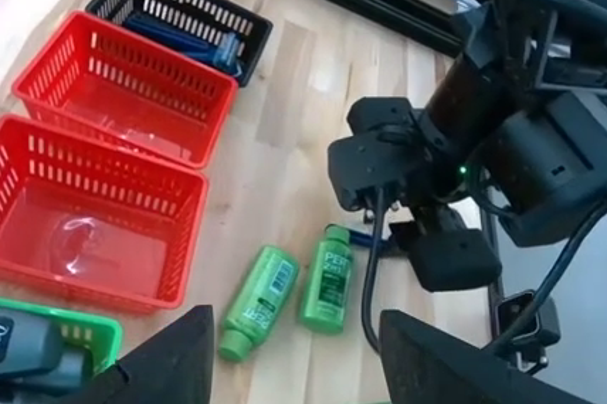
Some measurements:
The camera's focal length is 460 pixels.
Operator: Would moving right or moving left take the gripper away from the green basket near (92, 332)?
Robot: right
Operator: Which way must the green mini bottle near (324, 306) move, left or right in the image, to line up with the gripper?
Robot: left
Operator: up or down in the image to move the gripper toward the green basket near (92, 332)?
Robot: down
